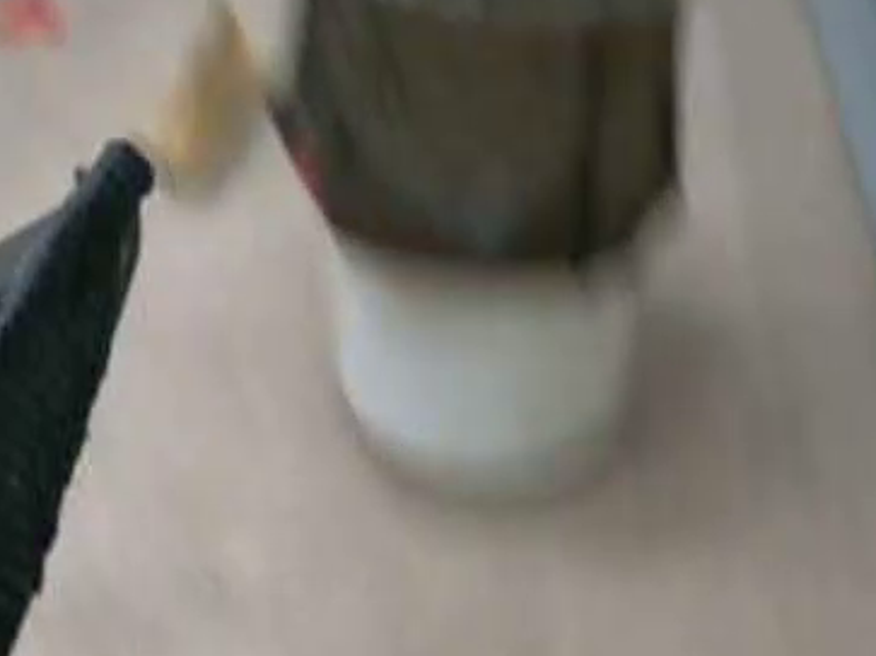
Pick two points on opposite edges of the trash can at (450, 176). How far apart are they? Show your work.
Real size ~ 22.1 cm
Edge pixels: (299, 166), (674, 191)
Size in the image = sqrt((674 - 299)**2 + (191 - 166)**2) = 376 px
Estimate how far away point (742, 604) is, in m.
0.662
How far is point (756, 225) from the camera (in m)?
1.031
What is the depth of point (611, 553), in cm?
68.4
